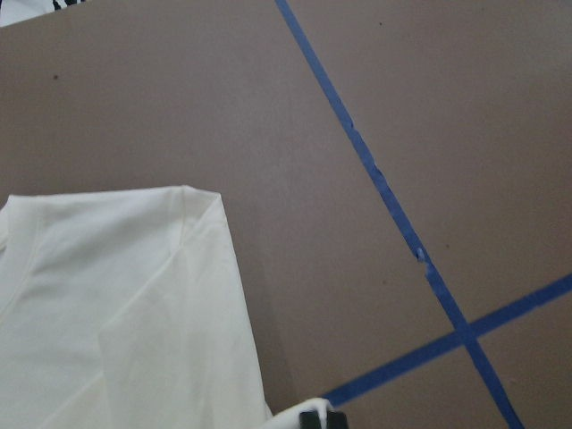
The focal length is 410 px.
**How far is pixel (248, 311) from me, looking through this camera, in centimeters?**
It's 26.9 centimeters away.

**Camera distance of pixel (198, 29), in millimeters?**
Estimated at 369 millimeters.

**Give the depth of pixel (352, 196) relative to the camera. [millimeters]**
Close to 303 millimeters.

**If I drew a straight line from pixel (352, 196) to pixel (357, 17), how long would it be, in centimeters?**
I get 18.3 centimeters.

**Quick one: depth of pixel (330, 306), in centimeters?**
27.1 centimeters or so.

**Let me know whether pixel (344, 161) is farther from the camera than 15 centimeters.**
yes

